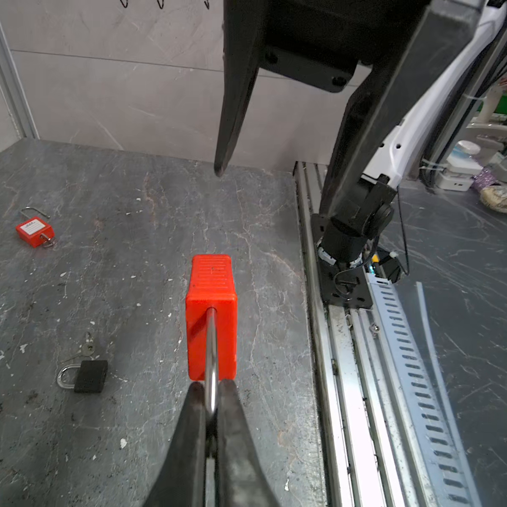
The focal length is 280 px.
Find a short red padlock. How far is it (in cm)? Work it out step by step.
Position in the image: (36, 233)
Edge pixels: (15, 227), (52, 227)
Size in the image = 52 - 15 = 37 px
True size ~ 6.0 cm
Distance from the camera = focal length * true size / size in the image = 280 * 6.0 / 37 = 45.4 cm
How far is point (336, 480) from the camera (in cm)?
27.1
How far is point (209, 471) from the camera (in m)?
0.161
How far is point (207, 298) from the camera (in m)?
0.110
